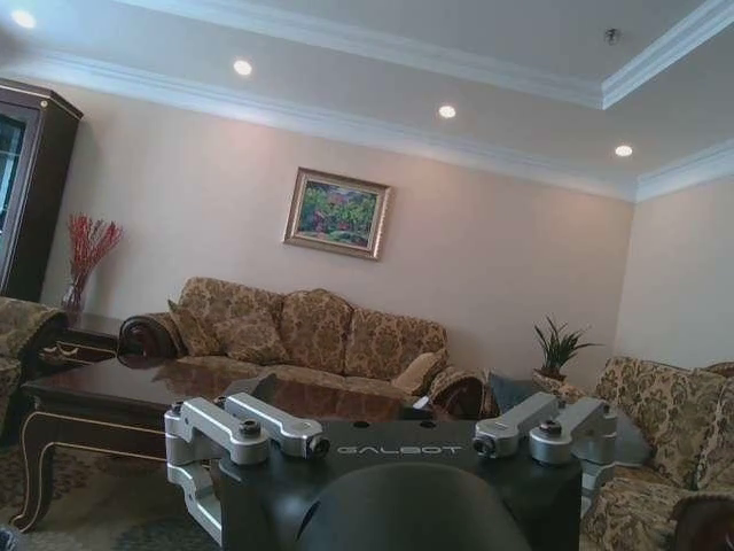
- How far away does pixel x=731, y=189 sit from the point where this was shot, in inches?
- 122.4 inches
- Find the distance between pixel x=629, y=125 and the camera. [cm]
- 315.1 centimeters
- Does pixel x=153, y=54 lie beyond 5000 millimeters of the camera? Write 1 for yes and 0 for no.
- 0
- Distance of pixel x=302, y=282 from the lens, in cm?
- 375.7 centimeters
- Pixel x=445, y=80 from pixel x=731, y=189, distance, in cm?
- 214.7 centimeters
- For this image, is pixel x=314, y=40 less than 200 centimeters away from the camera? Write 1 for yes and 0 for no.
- 0
